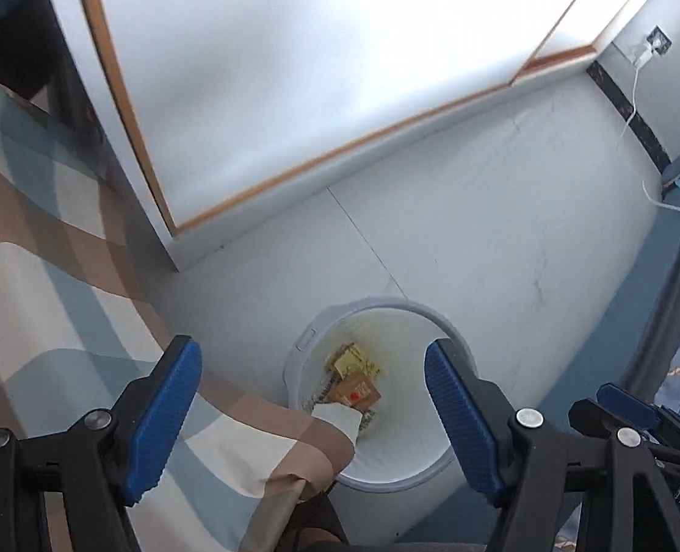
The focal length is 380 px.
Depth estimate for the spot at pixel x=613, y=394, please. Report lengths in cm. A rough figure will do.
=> ~22cm
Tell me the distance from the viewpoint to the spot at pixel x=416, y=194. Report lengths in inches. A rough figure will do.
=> ~27in
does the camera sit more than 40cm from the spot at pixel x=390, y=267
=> yes
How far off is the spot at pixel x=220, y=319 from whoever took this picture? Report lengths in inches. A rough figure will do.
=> ~22in
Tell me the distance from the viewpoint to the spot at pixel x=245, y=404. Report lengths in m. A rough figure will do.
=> ~0.28m
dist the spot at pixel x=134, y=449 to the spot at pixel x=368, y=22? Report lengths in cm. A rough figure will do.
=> ~37cm
